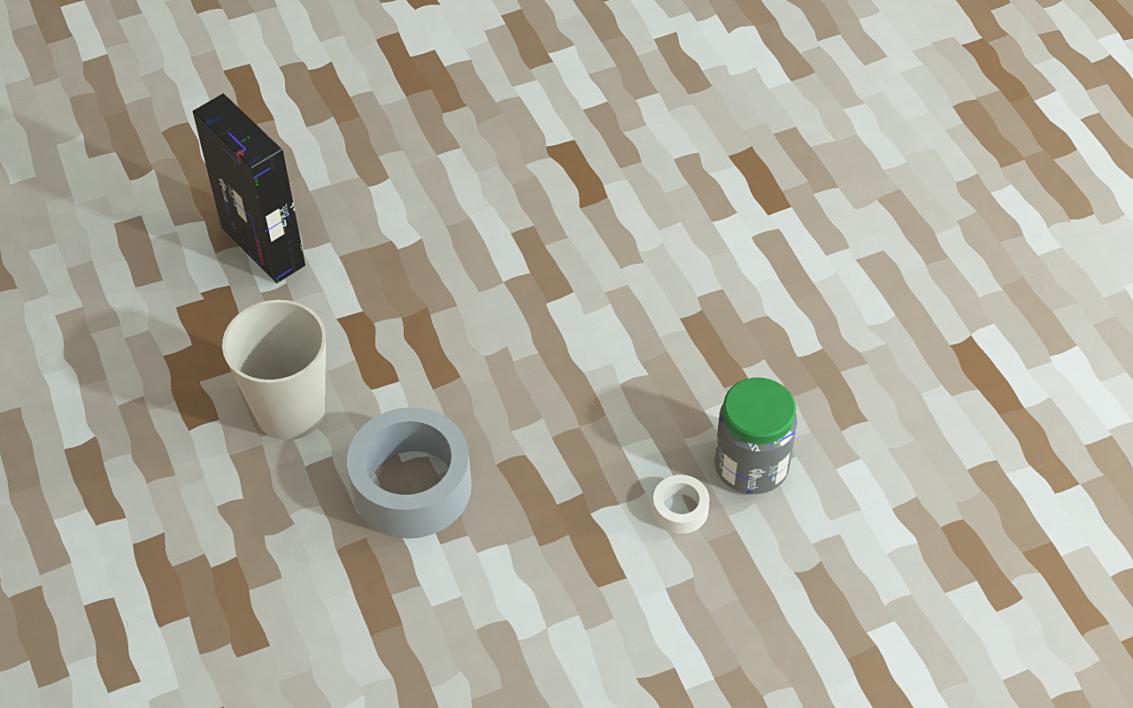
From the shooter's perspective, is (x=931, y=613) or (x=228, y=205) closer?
(x=931, y=613)

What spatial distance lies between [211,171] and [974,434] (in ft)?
2.459

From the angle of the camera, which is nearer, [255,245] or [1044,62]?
[255,245]

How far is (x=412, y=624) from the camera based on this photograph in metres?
1.523

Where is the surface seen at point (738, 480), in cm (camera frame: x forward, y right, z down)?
(157.7, 15.1, 11.0)

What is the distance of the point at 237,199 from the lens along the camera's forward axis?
5.544ft

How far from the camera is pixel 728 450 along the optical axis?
61.14 inches

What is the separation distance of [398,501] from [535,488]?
0.434 ft

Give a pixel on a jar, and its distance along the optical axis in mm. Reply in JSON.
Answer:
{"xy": [755, 435], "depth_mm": 1521}

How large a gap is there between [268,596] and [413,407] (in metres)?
0.207

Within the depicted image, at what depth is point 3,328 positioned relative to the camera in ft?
5.615

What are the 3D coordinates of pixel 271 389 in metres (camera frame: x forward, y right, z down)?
(1.550, -0.254, 0.031)

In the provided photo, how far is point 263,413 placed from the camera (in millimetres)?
1596

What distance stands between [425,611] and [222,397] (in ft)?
0.973

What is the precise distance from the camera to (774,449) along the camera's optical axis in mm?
1535

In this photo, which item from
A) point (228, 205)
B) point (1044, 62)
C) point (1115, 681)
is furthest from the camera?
point (1044, 62)

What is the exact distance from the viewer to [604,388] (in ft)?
5.464

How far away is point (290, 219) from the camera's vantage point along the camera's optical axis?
5.549ft
